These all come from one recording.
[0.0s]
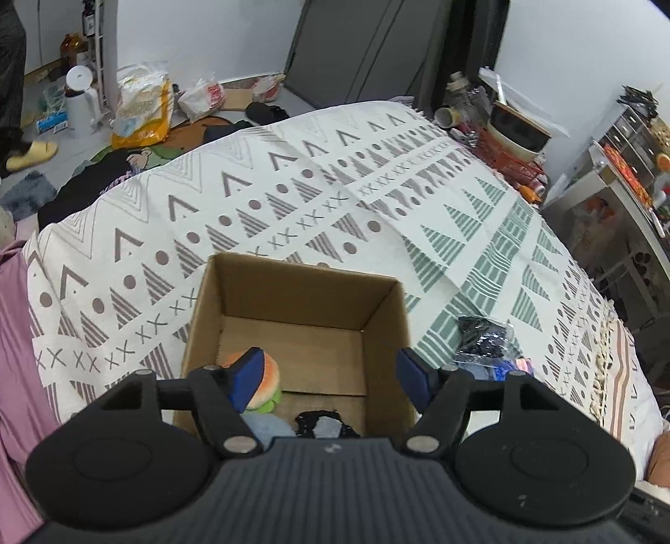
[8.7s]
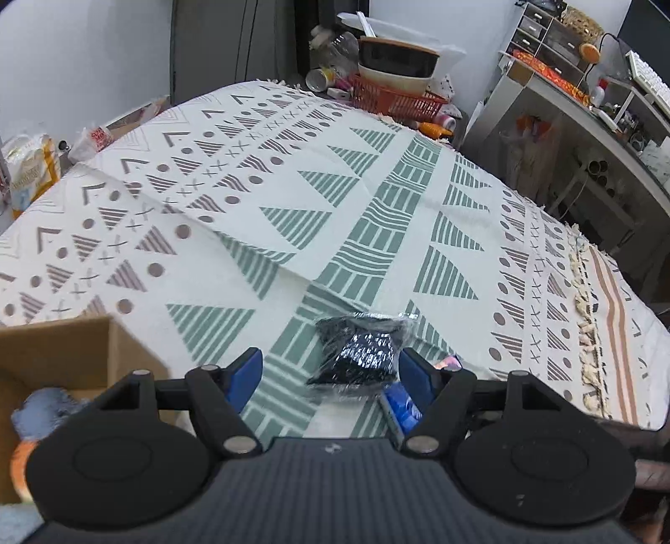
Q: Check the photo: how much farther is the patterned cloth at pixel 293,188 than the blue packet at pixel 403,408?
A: 0.158 m
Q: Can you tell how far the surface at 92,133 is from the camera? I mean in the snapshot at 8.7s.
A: 0.854 m
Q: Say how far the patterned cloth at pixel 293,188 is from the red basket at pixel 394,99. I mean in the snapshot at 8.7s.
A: 0.317 m
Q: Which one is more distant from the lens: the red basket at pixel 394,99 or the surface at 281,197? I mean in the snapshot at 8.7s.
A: the red basket at pixel 394,99
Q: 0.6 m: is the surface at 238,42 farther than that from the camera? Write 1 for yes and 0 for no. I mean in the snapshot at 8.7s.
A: 1
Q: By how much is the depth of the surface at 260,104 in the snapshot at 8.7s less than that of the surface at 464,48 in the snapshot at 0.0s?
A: 0.110 m
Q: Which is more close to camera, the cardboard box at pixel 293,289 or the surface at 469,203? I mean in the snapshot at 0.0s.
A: the cardboard box at pixel 293,289
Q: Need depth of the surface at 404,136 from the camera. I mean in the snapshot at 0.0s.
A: 0.568 m
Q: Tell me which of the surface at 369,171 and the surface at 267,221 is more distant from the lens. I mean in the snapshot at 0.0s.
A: the surface at 369,171
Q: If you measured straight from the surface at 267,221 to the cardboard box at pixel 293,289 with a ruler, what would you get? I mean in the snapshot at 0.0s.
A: 0.149 m
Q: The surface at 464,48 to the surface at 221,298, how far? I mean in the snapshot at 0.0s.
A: 0.816 m
